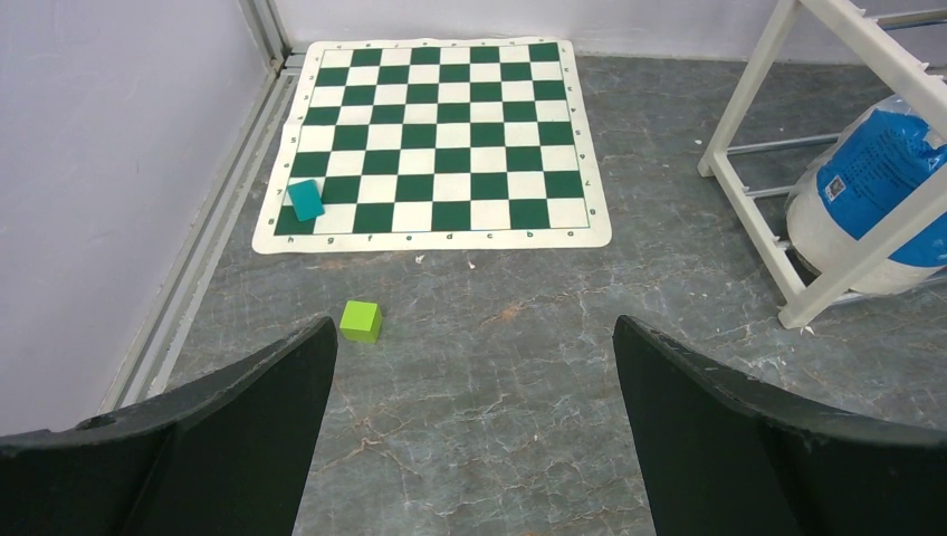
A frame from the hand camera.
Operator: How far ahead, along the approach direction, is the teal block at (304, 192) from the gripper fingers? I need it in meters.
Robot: 0.265 meters
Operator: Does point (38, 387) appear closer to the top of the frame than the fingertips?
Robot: No
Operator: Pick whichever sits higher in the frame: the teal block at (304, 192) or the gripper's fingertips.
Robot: The teal block at (304, 192)
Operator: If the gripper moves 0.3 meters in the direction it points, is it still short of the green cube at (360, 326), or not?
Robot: No
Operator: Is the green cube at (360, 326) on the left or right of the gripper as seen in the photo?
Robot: Left
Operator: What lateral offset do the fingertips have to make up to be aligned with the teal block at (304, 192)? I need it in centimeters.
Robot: Left by 16.3 centimeters
